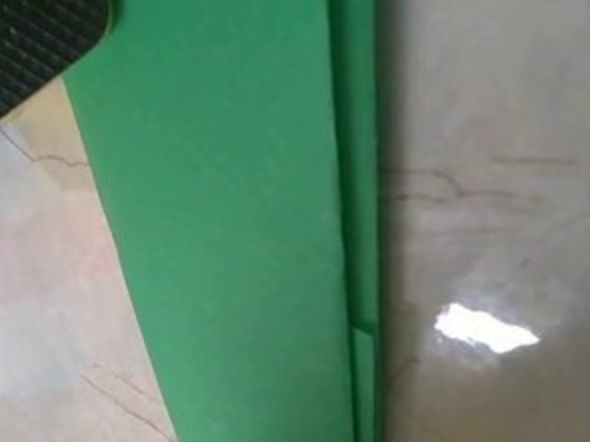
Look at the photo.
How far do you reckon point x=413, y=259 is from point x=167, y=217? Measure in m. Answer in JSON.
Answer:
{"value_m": 0.029}
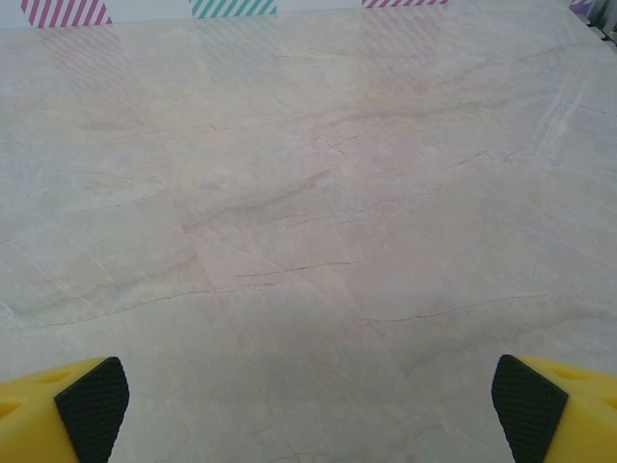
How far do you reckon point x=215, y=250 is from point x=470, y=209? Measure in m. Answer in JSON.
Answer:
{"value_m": 0.144}
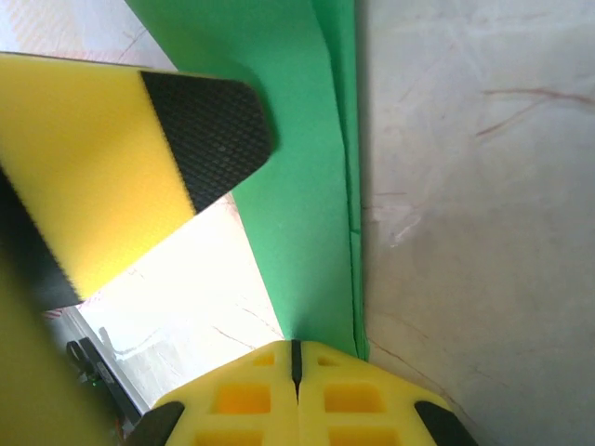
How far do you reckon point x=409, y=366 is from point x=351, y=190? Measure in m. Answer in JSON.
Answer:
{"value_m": 0.036}
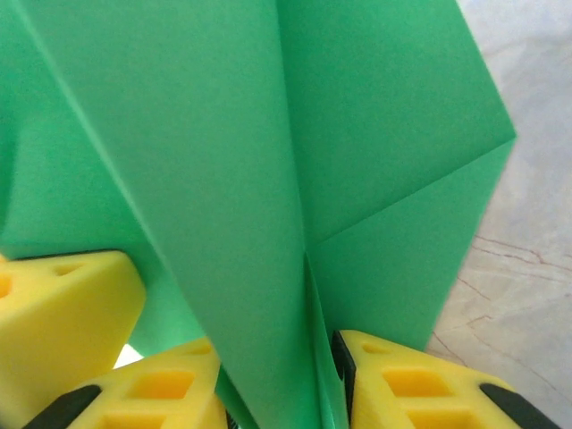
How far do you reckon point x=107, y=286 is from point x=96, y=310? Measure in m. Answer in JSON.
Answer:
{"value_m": 0.005}
